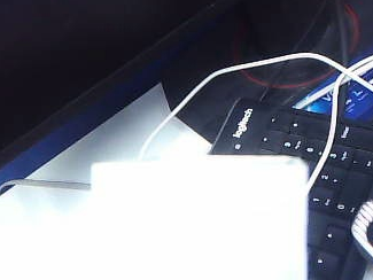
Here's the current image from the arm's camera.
the spot at (113, 21) depth: 32.9 centimetres.
viewer distance to the spot at (7, 151): 35.8 centimetres.
distance camera to the spot at (231, 103): 46.7 centimetres.
the spot at (215, 68) distance to camera: 49.7 centimetres.
distance from camera to the spot at (11, 231): 49.8 centimetres.
depth of the spot at (256, 29): 44.7 centimetres.
